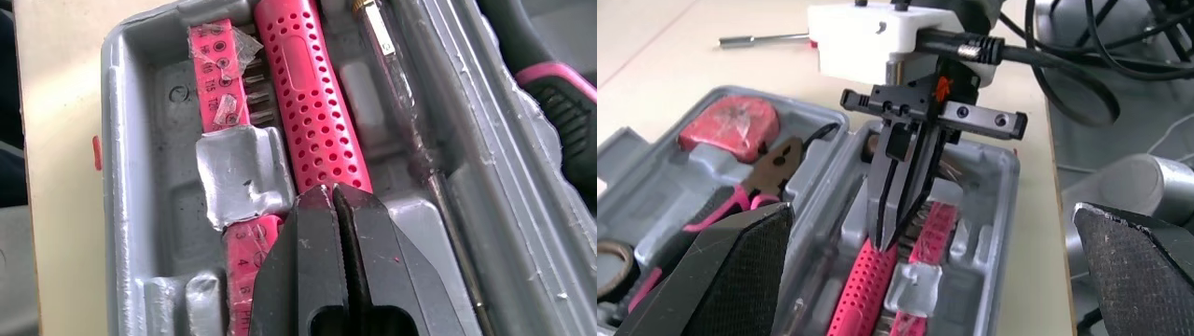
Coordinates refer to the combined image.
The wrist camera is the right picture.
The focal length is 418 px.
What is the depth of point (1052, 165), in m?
0.31
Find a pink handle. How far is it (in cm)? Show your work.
Position in the image: (850, 320)
Opposite edges: (835, 313), (875, 327)
Size in pixels = √((875 - 835)² + (327 - 313)²) = 42 px
Physical size ≈ 2.1 cm
Depth = focal length · physical size / size in pixels = 418 · 2.1 / 42 = 20.9 cm
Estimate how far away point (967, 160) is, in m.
0.28
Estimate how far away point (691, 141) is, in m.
0.28
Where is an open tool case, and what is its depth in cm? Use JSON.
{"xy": [986, 248], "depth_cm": 23.1}
